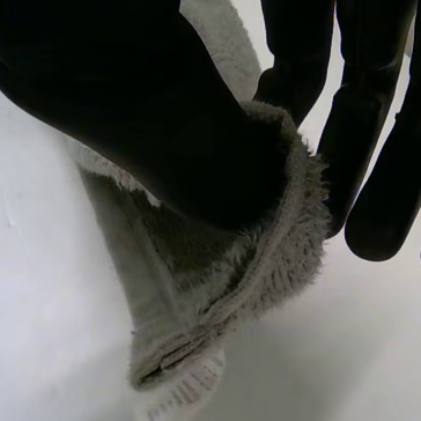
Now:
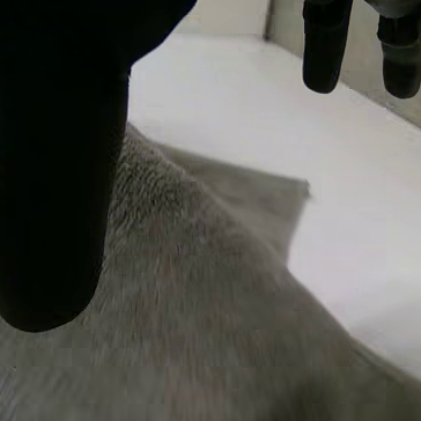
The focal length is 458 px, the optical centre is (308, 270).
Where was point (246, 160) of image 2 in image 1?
out of view
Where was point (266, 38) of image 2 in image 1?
out of view
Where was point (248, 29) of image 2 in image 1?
out of view
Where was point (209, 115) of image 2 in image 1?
out of view
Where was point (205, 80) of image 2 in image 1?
out of view
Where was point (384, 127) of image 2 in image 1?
out of view
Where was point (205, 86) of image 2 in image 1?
out of view
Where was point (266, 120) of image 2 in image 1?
out of view
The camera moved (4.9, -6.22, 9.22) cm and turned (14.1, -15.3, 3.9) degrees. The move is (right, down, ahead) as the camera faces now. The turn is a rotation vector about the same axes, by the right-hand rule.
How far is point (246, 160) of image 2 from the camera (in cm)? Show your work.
In image 1: out of view, so can't triangulate
Depth by eye ≈ 48.2 cm
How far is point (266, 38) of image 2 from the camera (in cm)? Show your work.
In image 1: out of view, so can't triangulate
Depth by eye ≈ 90.0 cm
